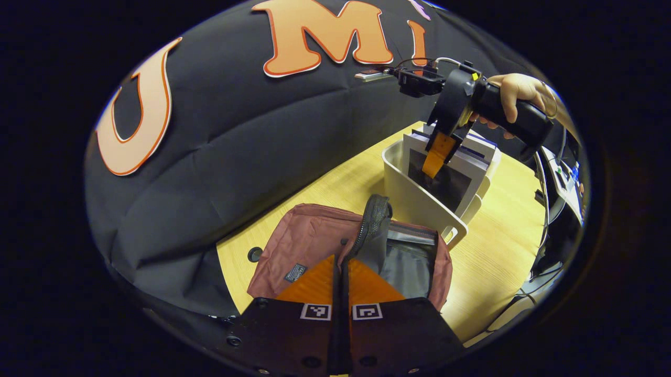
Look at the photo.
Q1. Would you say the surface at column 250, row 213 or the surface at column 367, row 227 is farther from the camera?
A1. The surface at column 250, row 213.

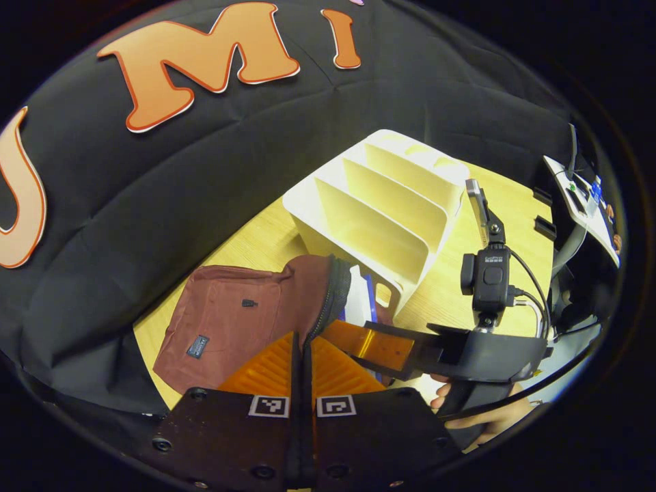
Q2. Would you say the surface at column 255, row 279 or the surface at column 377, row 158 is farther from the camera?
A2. The surface at column 377, row 158.

